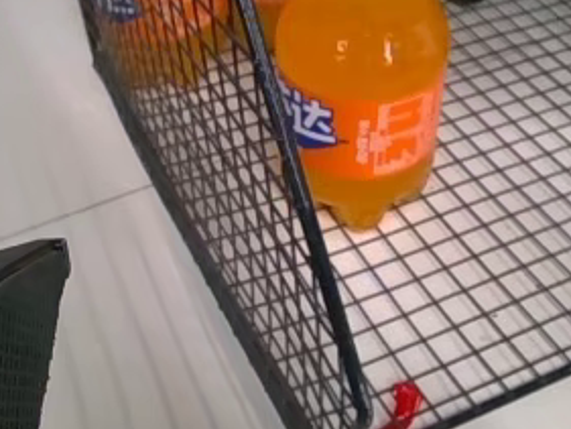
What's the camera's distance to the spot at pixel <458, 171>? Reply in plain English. Looks like 336 mm.
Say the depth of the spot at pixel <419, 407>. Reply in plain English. 254 mm, roughly.
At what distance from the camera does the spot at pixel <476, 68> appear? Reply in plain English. 386 mm, roughly.
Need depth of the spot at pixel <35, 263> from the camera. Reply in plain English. It's about 94 mm away.
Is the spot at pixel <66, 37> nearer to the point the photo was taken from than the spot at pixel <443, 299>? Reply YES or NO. NO.
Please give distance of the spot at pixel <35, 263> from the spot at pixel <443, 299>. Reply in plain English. They're about 212 mm apart.
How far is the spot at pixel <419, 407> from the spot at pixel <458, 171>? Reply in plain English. I get 117 mm.
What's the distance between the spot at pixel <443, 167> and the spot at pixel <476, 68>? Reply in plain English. They're about 75 mm apart.
